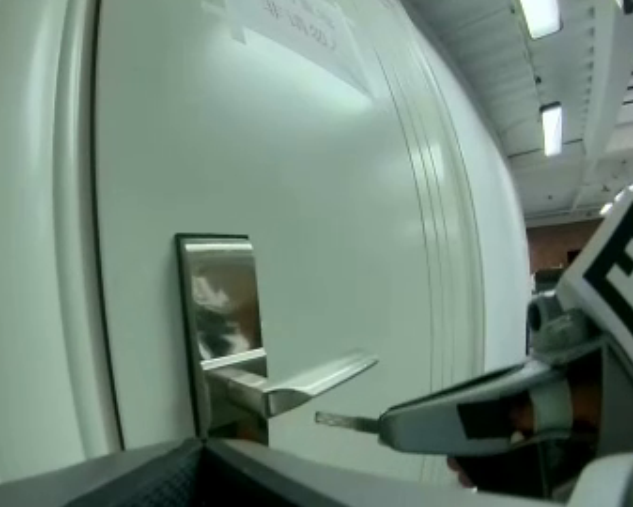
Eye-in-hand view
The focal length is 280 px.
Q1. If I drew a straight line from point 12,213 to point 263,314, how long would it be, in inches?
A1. 8.3 inches

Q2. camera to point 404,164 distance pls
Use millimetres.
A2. 567 millimetres

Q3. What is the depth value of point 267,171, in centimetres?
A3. 28.2 centimetres

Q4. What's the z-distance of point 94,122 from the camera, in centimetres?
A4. 16.0 centimetres

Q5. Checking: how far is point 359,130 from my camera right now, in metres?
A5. 0.453 metres

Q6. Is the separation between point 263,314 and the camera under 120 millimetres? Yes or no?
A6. no

